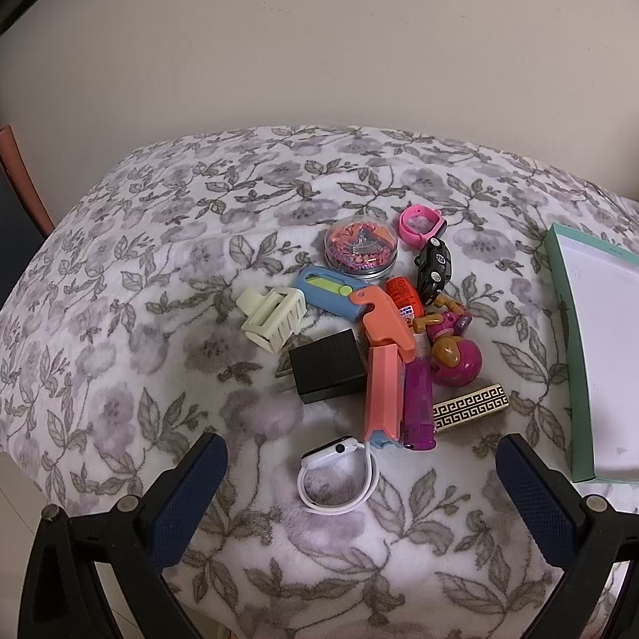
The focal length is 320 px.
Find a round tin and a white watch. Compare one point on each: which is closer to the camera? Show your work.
Round tin: pixel (361, 246), depth ≈ 29.1 cm
White watch: pixel (337, 474), depth ≈ 21.5 cm
Depths: 21.5 < 29.1
Closer to the camera: white watch
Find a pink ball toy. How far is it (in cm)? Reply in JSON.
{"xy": [456, 357], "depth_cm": 22.1}
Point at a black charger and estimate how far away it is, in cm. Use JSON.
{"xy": [327, 364], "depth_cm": 22.9}
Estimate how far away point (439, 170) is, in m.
0.399
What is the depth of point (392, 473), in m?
0.215
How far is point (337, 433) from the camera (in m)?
0.230
